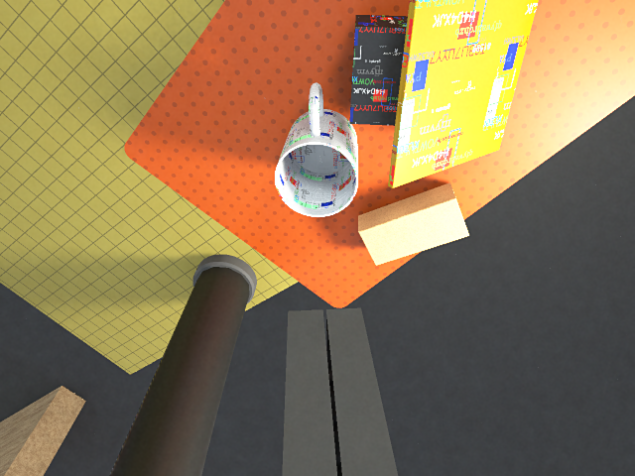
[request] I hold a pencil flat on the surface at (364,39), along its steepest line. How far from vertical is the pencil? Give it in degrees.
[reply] 90°
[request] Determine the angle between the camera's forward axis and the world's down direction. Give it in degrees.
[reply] 35°
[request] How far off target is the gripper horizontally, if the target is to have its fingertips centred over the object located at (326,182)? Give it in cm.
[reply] 11 cm
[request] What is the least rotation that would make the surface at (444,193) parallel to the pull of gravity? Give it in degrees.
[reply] 0°
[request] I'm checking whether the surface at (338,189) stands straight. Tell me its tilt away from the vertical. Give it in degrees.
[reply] 1°
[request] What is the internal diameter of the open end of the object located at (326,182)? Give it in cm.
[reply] 8 cm
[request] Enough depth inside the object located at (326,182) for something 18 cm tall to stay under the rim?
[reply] nope
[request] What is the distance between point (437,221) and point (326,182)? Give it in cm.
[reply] 14 cm
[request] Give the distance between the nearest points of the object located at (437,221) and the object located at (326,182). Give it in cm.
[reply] 7 cm
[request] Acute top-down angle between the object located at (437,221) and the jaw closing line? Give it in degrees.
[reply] 25°
